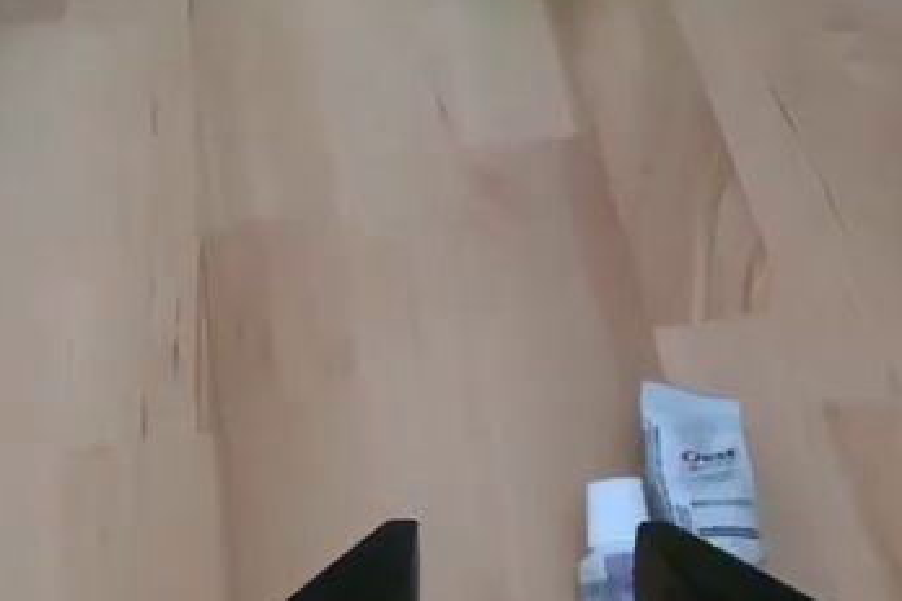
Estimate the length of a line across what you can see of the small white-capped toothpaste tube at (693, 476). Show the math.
Actual size ~ 2.9 cm
Opposite edges: (649, 482), (749, 469)
Size in pixels = sqrt((749 - 649)**2 + (482 - 469)**2) = 101 px
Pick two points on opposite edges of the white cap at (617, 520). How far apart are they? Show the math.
Actual size ~ 1.7 cm
Opposite edges: (612, 480), (620, 542)
Size in pixels = sqrt((620 - 612)**2 + (542 - 480)**2) = 63 px
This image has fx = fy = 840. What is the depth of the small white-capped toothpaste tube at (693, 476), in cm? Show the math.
Depth = focal length * actual size / size in pixels = 840 * 2.9 / 101 = 24.1 cm
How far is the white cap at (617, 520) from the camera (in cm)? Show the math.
Depth = focal length * actual size / size in pixels = 840 * 1.7 / 63 = 22.7 cm
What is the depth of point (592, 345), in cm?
26.4
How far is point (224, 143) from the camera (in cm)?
29.0
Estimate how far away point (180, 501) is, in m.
0.240
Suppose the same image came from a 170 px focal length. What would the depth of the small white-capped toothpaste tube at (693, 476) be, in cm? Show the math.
Depth = focal length * actual size / size in pixels = 170 * 2.9 / 101 = 4.9 cm
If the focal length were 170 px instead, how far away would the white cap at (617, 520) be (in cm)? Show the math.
Depth = focal length * actual size / size in pixels = 170 * 1.7 / 63 = 4.6 cm
